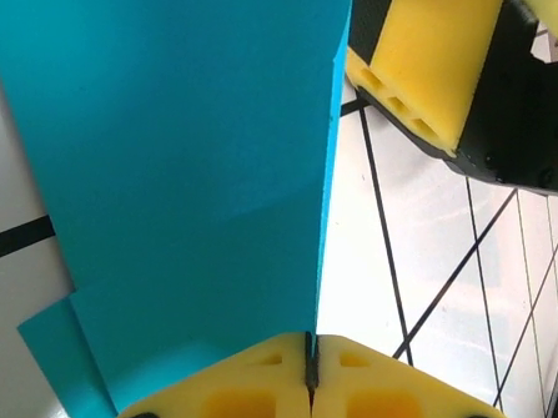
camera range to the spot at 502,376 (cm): 31
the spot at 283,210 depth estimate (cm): 9
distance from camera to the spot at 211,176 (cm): 9
